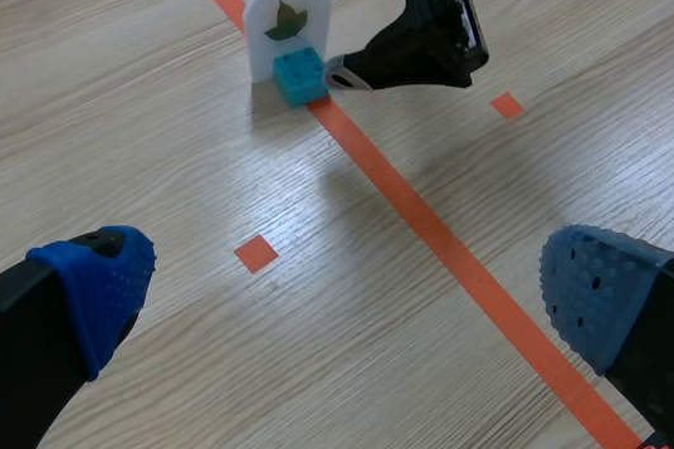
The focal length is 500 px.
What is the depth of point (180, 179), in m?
0.33
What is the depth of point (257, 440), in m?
0.26
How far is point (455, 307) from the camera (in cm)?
28.9
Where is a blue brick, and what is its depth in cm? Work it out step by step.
Location: (297, 69)
Edges: (293, 53), (309, 101)
Size in pixels = sqrt((309 - 293)^2 + (101 - 53)^2) = 51 px
Physical size: about 3.5 cm
Depth = focal length * physical size / size in pixels = 500 * 3.5 / 51 = 34.3 cm
